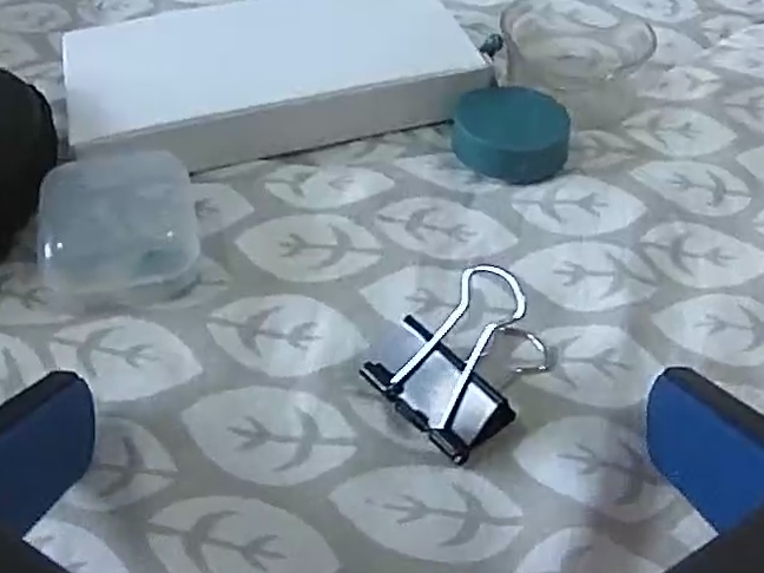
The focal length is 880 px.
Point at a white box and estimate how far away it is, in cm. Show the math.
Pixel: (333, 64)
Edges: (68, 114), (467, 36)
Apparent span = sqrt((467 - 68)**2 + (114 - 36)**2) = 407 px
Actual span ~ 7.9 cm
Depth = focal length * actual span / apparent span = 880 * 7.9 / 407 = 17.1 cm
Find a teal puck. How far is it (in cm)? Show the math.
Pixel: (509, 133)
Edges: (452, 131), (569, 140)
Apparent span = sqrt((569 - 452)**2 + (140 - 131)**2) = 117 px
Actual span ~ 2.1 cm
Depth = focal length * actual span / apparent span = 880 * 2.1 / 117 = 15.8 cm
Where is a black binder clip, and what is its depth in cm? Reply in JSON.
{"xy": [436, 388], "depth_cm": 11.7}
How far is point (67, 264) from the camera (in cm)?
13.0
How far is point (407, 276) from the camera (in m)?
0.137
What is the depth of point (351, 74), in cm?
16.4
